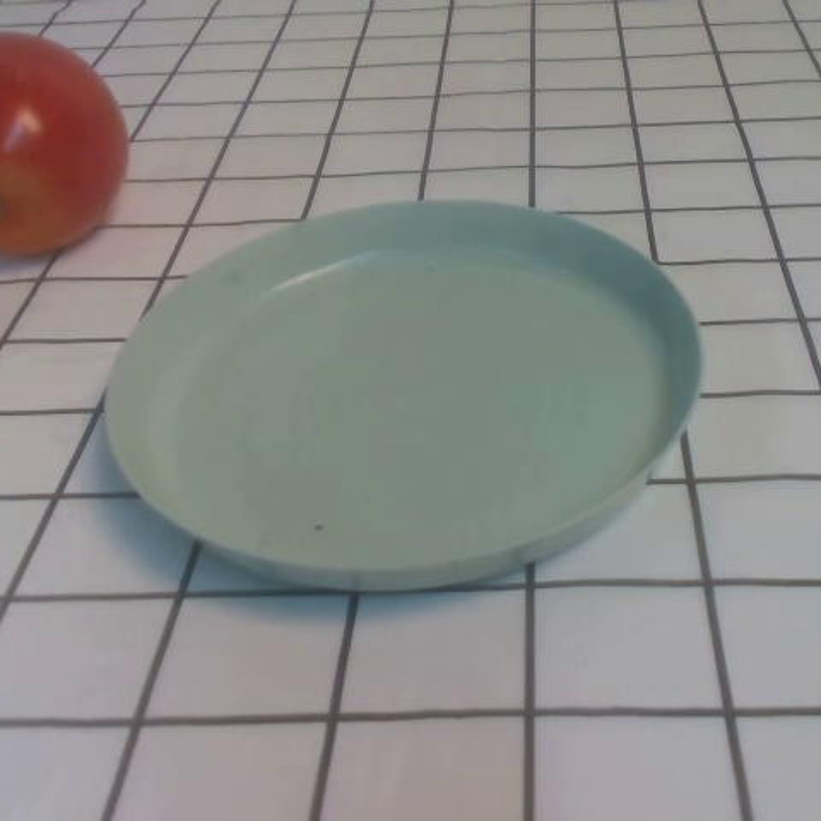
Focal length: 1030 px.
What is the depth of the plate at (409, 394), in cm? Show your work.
Actual size ≈ 18.6 cm
Edge pixels: (108, 395), (696, 395)
Apparent size = 696 − 108 = 588 px
Depth = focal length × actual size / apparent size = 1030 × 18.6 / 588 = 32.6 cm
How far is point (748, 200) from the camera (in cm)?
45.2
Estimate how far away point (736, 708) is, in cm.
25.6
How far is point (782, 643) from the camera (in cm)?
27.0
